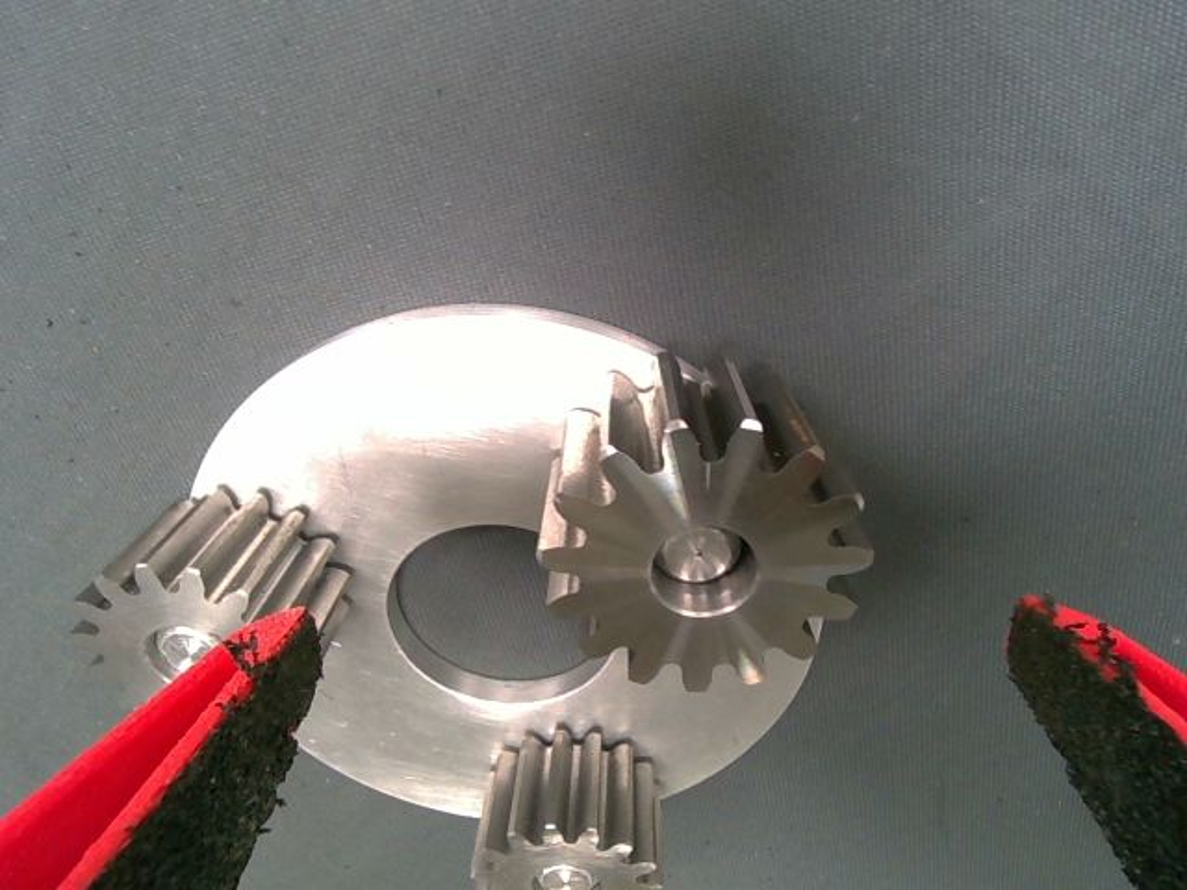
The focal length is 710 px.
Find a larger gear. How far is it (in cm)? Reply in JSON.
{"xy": [705, 547], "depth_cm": 11.3}
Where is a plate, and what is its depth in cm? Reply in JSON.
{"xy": [410, 406], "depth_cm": 13.2}
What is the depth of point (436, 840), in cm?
20.1
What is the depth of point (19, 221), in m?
0.125
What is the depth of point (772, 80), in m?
0.112
